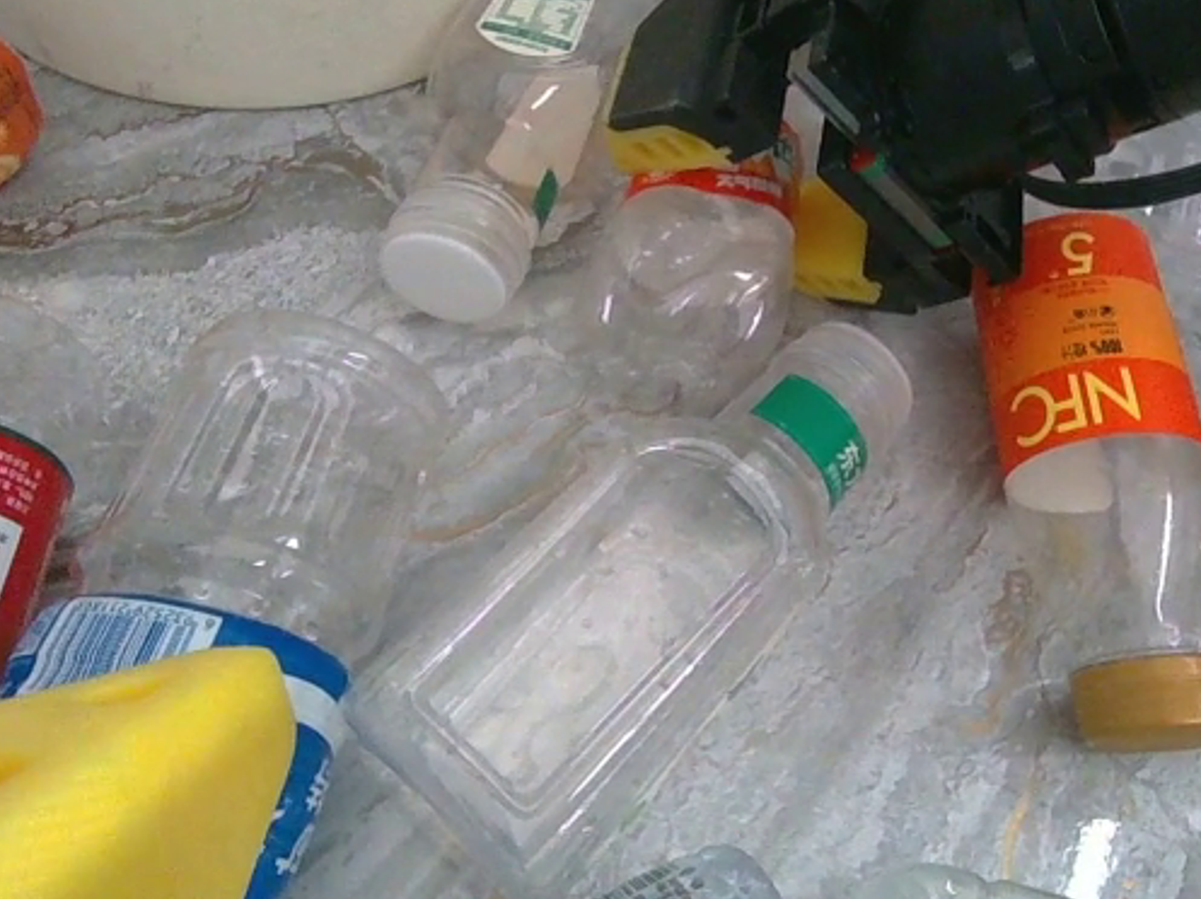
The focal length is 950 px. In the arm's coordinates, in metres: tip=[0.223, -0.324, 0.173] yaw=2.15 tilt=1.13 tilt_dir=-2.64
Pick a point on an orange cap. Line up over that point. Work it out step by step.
Orange cap: pixel (1153, 702)
Spot straight below the gripper: (657, 896)
Error right in the picture ≈ 0.119 m
Error up in the picture ≈ 0.047 m
Picture right, in the arm's axes = (cos(yaw), sin(yaw)) = (cos(2.15), sin(2.15)) = (-0.547, 0.837)
Picture up, in the arm's axes = (-sin(yaw), cos(yaw)) = (-0.837, -0.547)
Move = error right × picture right + error up × picture up = 0.119 × (-0.547, 0.837) + 0.047 × (-0.837, -0.547) = (-0.104, 0.074) m
New position = tip + move = (0.223, -0.324) + (-0.104, 0.074) = (0.119, -0.250) m
Length of the move = √((-0.104)² + 0.074²) = 0.128 m
Lined up before moving (within 0.02 m)? 0.128 ≥ 0.02, so no
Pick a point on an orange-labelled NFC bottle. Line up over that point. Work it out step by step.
Orange-labelled NFC bottle: pixel (1086, 383)
Spot straight below the gripper: (657, 896)
Error right in the picture ≈ 0.109 m
Error up in the picture ≈ 0.126 m
Picture right, in the arm's axes = (cos(yaw), sin(yaw)) = (cos(2.15), sin(2.15)) = (-0.547, 0.837)
Picture up, in the arm's axes = (-sin(yaw), cos(yaw)) = (-0.837, -0.547)
Move = error right × picture right + error up × picture up = 0.109 × (-0.547, 0.837) + 0.126 × (-0.837, -0.547) = (-0.165, 0.022) m
New position = tip + move = (0.223, -0.324) + (-0.165, 0.022) = (0.058, -0.302) m
Length of the move = √((-0.165)² + 0.022²) = 0.166 m
Lined up before moving (within 0.02 m)? 0.166 ≥ 0.02, so no
